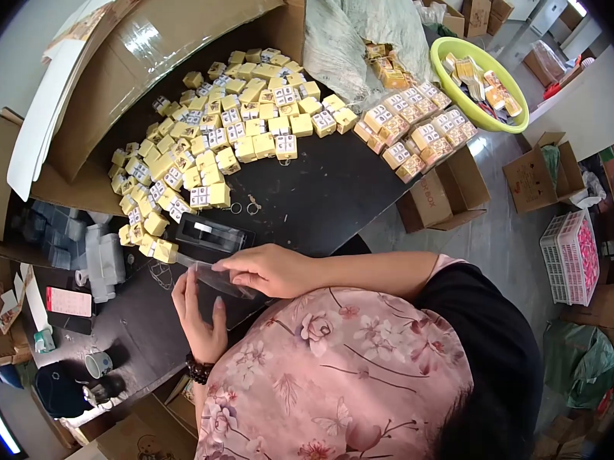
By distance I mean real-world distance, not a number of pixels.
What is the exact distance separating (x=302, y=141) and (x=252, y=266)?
1.110 feet

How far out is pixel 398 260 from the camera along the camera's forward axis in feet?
1.073

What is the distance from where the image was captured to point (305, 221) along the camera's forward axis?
483mm

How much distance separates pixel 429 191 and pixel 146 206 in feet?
3.230

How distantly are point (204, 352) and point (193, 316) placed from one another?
5.7 centimetres

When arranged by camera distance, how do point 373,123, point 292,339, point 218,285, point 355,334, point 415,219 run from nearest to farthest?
point 355,334 < point 292,339 < point 218,285 < point 373,123 < point 415,219

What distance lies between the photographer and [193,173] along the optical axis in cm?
46.1

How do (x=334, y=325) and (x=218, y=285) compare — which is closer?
(x=334, y=325)

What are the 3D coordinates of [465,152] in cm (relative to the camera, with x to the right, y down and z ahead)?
(72.2, -35.7, 85.0)

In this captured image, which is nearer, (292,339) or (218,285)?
(292,339)

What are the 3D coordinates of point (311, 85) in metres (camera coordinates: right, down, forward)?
(0.012, -0.347, 0.488)

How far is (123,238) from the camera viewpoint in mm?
444

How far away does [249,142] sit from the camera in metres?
0.470

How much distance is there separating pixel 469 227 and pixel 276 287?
1.224 m

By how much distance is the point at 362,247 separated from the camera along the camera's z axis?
565mm

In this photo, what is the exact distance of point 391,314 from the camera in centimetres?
22.3

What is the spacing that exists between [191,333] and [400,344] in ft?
0.924

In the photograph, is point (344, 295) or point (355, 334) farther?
point (344, 295)

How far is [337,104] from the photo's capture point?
1.562 ft

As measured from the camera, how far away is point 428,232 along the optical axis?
1.037m

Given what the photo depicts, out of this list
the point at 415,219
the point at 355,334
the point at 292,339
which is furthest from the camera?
the point at 415,219

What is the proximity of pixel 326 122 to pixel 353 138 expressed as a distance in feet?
0.251

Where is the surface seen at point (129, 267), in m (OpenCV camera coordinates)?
(-0.462, 0.096, 0.478)
